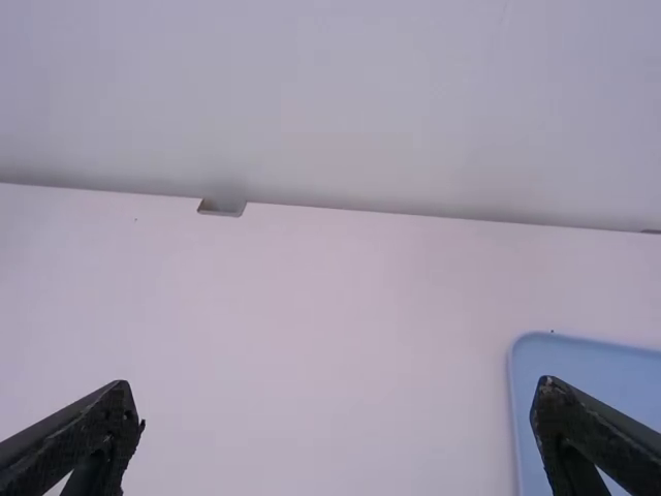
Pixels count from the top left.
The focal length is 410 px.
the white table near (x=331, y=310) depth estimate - 17.5 in.
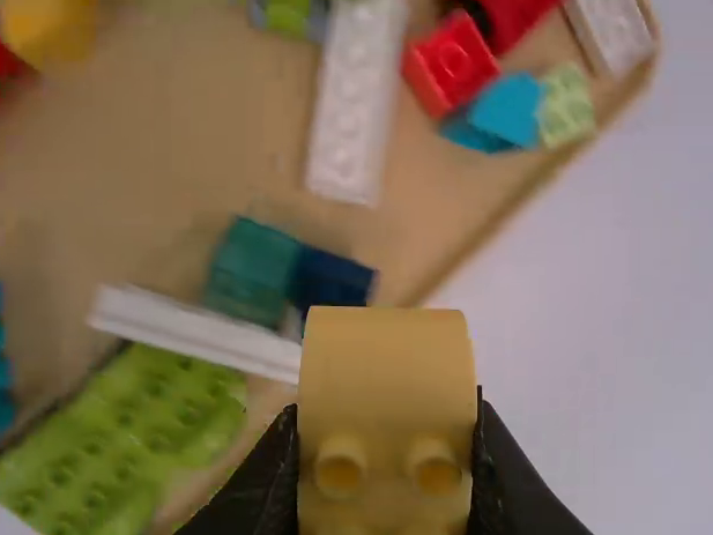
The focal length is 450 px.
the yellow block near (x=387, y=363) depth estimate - 3.3 in.
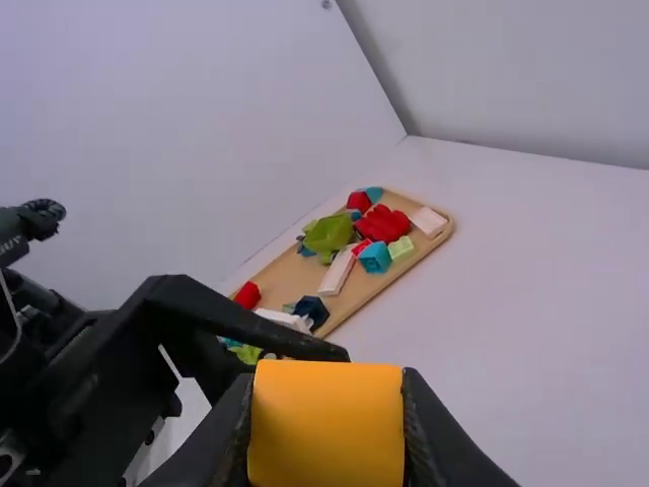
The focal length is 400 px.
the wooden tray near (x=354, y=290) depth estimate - 21.3 in.
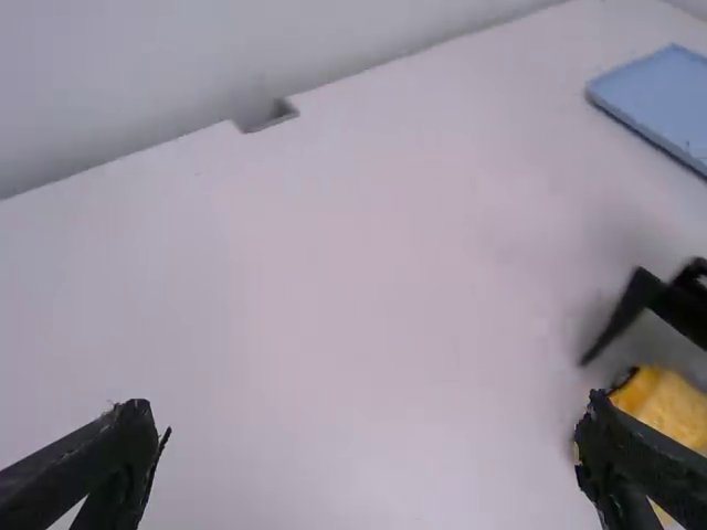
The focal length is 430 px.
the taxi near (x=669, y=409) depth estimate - 10.4 in.
